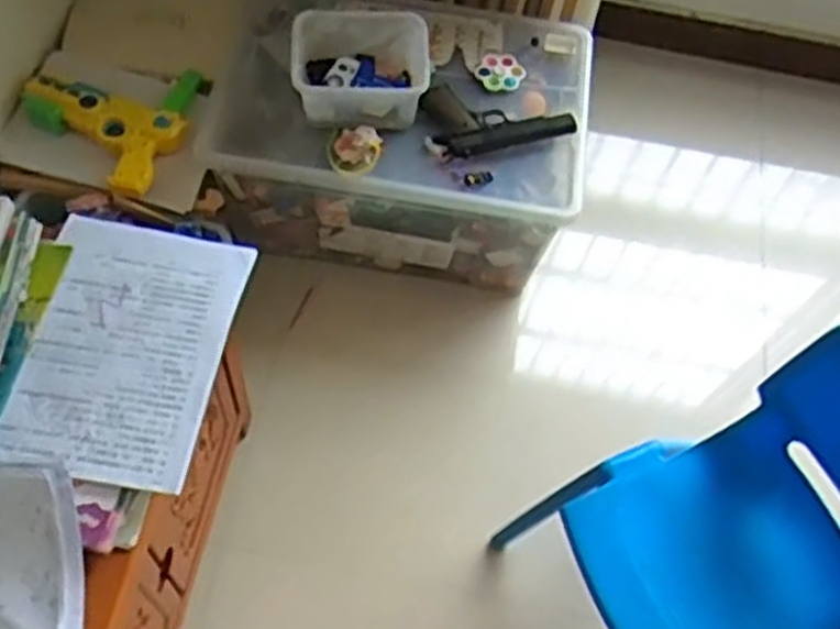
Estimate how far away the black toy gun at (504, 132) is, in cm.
129.1
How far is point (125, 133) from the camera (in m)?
1.26
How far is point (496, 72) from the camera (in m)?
1.34
